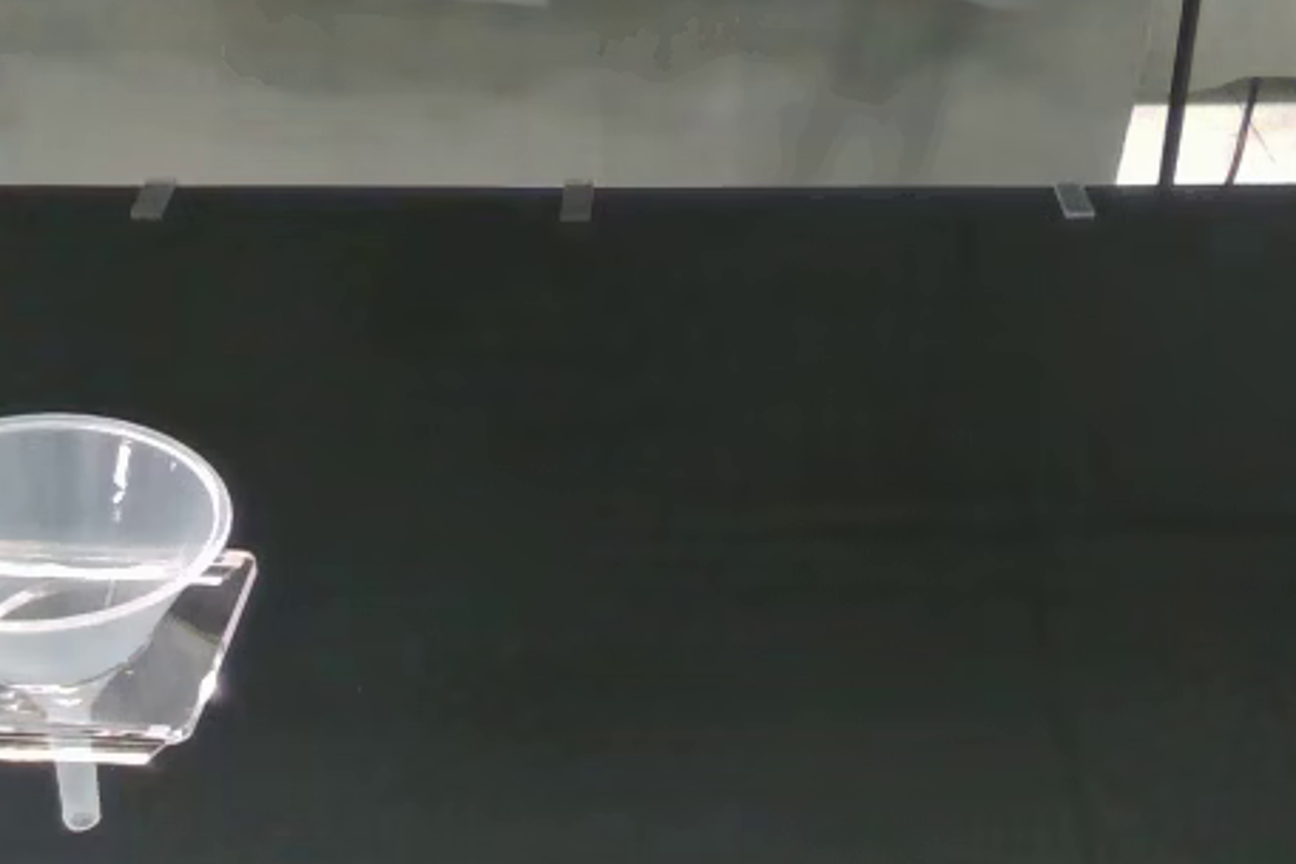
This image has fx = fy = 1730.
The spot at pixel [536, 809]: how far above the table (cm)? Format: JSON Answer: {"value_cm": 0.0}
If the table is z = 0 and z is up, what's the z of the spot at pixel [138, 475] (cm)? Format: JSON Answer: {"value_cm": 20.6}
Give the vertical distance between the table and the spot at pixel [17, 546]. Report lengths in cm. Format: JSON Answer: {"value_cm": 18.6}
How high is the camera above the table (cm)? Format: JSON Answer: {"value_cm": 49.5}
